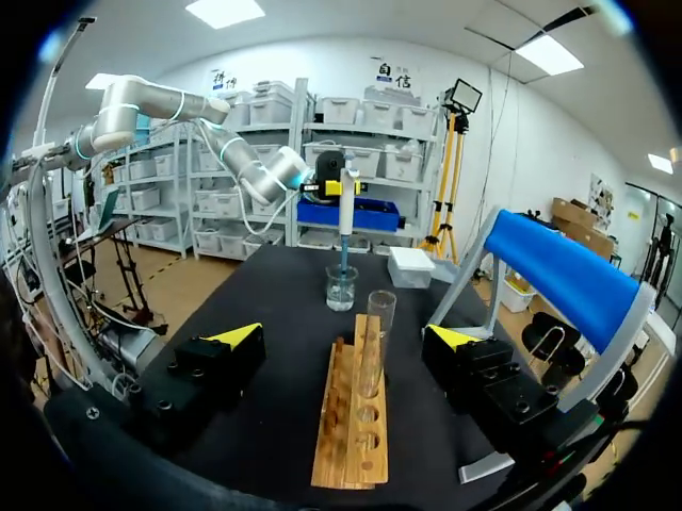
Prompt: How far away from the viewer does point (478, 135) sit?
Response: Roughly 1.95 m.

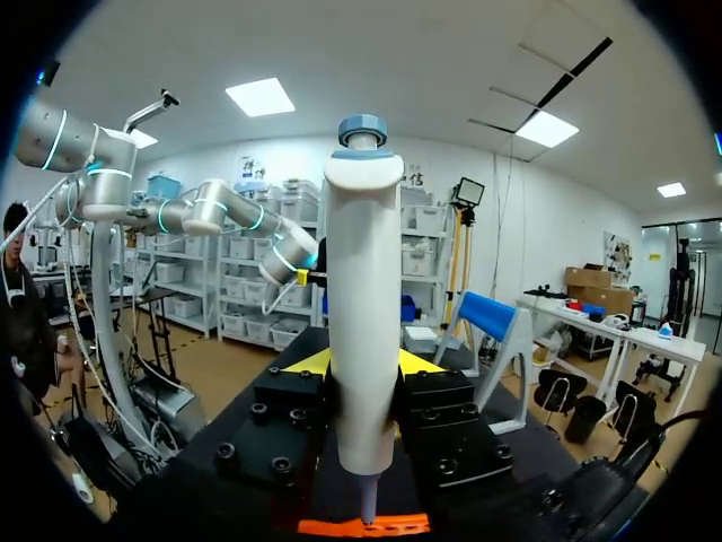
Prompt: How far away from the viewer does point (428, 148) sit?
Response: Roughly 2.64 m.

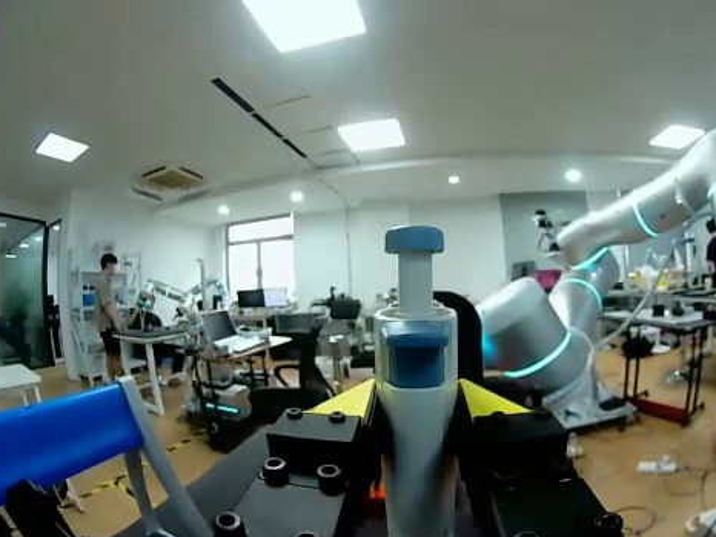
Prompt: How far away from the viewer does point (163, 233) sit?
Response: Roughly 4.89 m.

